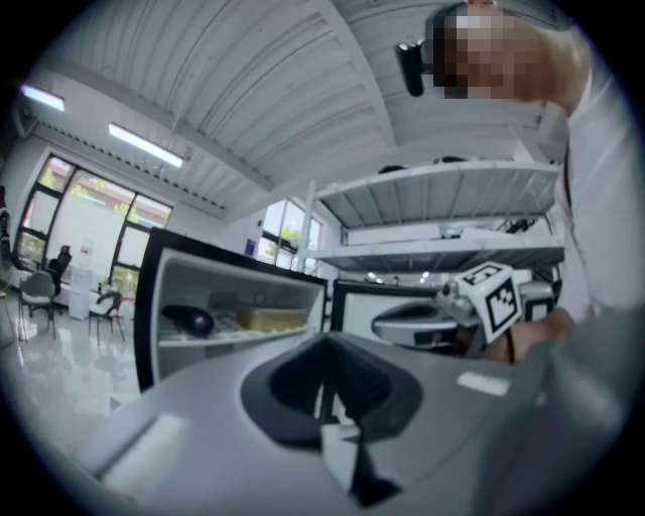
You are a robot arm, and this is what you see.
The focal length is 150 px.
(1) The surface at 449,159 is it farther from camera than the surface at 234,189?
Solution: no
(2) Estimate the real-world distance between the surface at 202,222 and the surface at 234,189.
Solution: About 1.23 metres apart.
(3) Compare the depth of the surface at 202,222 and the surface at 420,201. Which is farther?
Solution: The more distant is the surface at 202,222.
(4) Depth reading at the surface at 305,128?
Solution: 1.43 metres or so.
(5) 2 metres — is the surface at 275,258 closer than that to the camera?
Solution: no
(6) Find the depth of the surface at 218,249.
Solution: 0.19 metres.
